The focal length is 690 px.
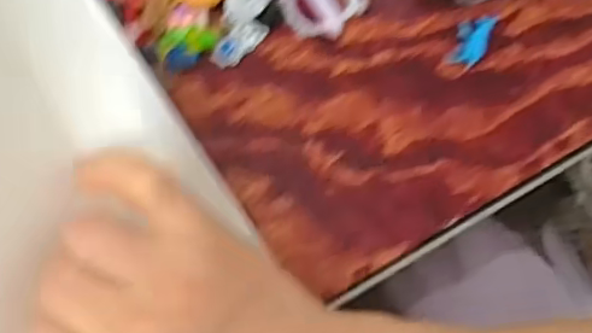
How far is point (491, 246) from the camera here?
444 millimetres

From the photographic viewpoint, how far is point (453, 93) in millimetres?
386

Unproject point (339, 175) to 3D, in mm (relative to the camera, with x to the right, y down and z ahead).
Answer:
(22, 4, 369)

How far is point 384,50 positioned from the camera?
1.260 feet

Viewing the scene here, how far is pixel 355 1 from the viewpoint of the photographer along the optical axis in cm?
38.3

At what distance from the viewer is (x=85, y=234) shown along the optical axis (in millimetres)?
236

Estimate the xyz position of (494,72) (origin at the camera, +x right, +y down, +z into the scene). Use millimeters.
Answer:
(108, -52, 392)

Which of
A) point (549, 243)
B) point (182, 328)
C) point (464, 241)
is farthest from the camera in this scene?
point (549, 243)

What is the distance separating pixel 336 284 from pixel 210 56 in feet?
0.446

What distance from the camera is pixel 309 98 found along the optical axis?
37.4 centimetres

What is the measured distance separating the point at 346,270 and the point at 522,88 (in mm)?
141

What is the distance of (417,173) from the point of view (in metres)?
0.374

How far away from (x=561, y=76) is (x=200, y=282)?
26.1 cm

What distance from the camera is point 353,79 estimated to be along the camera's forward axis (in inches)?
14.92

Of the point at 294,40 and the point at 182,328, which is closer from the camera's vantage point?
the point at 182,328

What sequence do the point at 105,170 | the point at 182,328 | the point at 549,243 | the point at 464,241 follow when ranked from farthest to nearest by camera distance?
the point at 549,243 → the point at 464,241 → the point at 105,170 → the point at 182,328

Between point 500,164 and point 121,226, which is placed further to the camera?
point 500,164

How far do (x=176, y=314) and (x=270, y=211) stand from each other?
0.482 feet

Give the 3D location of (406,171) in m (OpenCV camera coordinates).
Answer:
(0.057, 0.002, 0.373)

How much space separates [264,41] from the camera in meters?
0.375

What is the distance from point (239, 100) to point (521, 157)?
152 mm

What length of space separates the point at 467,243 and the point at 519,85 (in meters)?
0.103
